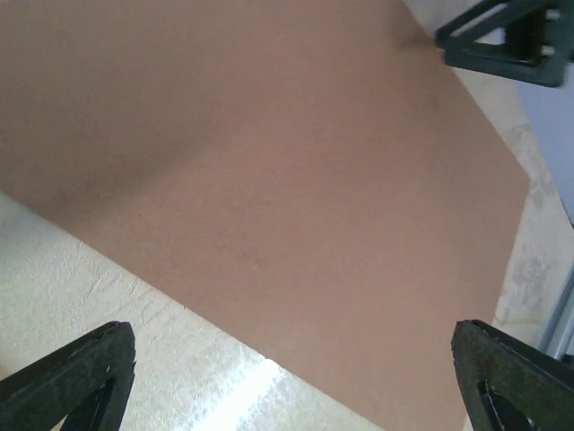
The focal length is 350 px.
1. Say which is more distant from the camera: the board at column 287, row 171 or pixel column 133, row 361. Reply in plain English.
Between the board at column 287, row 171 and pixel column 133, row 361, the object deeper in the scene is the board at column 287, row 171.
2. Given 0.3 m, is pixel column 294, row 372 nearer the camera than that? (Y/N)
Y.
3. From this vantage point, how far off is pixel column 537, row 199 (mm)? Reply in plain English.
Measured from the camera, pixel column 537, row 199 is 403 mm away.
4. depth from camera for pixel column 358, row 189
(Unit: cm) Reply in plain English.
Pixel column 358, row 189 appears at a camera distance of 25.6 cm.
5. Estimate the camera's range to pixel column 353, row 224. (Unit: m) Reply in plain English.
The camera sees pixel column 353, row 224 at a depth of 0.250 m.
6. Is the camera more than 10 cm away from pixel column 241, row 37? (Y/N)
Y.
